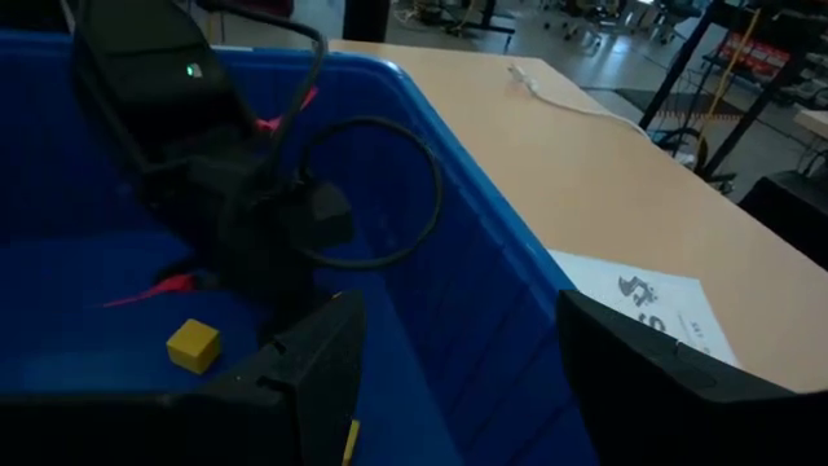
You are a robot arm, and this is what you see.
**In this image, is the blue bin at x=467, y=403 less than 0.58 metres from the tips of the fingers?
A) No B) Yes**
B)

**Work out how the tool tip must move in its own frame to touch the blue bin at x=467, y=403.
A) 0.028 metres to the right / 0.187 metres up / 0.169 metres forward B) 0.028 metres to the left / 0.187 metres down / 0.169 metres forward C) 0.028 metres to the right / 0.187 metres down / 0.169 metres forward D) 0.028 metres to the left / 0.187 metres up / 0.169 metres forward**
C)

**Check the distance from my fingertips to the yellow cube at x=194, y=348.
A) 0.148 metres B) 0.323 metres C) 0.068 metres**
B)

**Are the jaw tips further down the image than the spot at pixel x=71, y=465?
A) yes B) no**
B)

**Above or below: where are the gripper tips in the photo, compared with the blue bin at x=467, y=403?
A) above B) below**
A)

